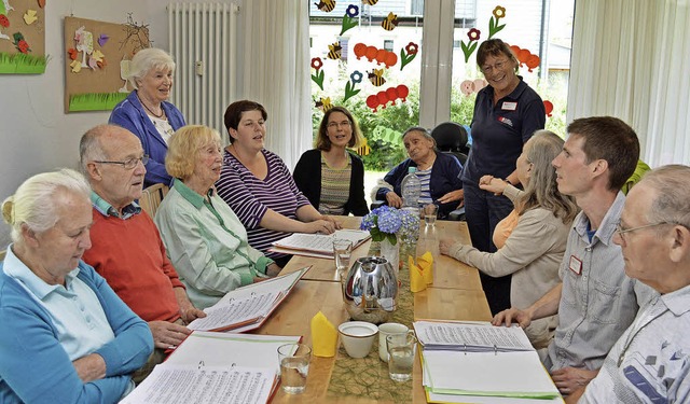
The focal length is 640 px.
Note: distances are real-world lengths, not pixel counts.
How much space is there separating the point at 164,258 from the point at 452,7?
3.87 metres

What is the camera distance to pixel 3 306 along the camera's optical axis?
55.0 inches

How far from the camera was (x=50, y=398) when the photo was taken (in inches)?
55.1

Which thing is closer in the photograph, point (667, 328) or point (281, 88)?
point (667, 328)

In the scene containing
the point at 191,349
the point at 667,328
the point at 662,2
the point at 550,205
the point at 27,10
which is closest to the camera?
the point at 667,328

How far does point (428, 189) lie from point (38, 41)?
2.48 meters

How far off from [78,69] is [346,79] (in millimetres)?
2304

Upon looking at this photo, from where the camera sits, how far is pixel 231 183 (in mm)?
3152

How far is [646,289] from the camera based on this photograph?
66.6 inches

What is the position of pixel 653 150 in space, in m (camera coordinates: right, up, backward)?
(2.25, 0.38, -4.63)

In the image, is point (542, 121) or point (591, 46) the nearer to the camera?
point (542, 121)

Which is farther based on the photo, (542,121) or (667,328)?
(542,121)

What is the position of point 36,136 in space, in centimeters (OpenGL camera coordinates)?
(-175, 37, -360)

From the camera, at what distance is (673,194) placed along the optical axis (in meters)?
1.32

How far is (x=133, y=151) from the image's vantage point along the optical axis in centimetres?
211

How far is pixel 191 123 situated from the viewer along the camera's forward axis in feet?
17.2

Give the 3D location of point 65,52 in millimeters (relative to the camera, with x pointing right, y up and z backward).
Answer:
(-1702, 911, -3863)

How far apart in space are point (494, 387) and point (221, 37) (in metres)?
4.36

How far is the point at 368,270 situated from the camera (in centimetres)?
179

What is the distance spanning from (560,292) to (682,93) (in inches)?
108

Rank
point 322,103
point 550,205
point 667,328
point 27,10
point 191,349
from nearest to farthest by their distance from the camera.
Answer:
point 667,328 < point 191,349 < point 550,205 < point 27,10 < point 322,103

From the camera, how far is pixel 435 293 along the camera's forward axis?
2158 mm

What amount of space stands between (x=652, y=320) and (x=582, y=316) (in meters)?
0.66
